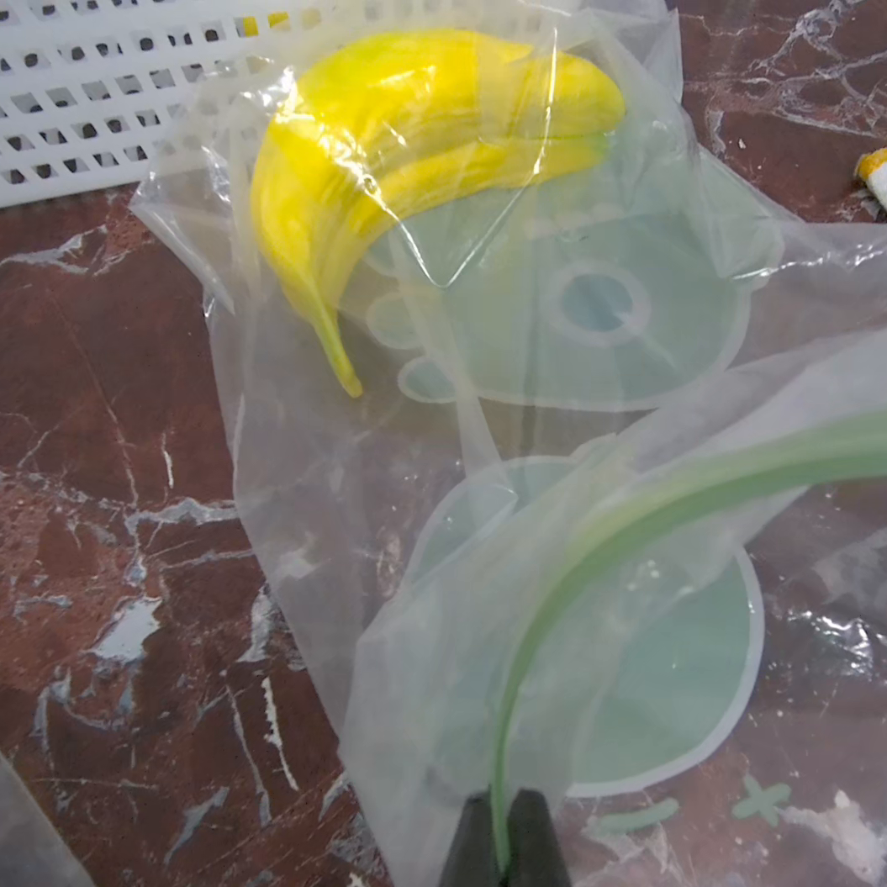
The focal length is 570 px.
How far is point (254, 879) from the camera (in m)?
0.156
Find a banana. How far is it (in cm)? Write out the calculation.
Position in the image: (418, 119)
Opposite edges: (282, 282), (526, 45)
Apparent size = sqrt((526 - 282)**2 + (282 - 45)**2) = 340 px
True size ~ 12.0 cm
Depth = focal length * true size / apparent size = 570 * 12.0 / 340 = 20.1 cm
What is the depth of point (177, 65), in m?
0.199
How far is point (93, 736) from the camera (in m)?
0.164
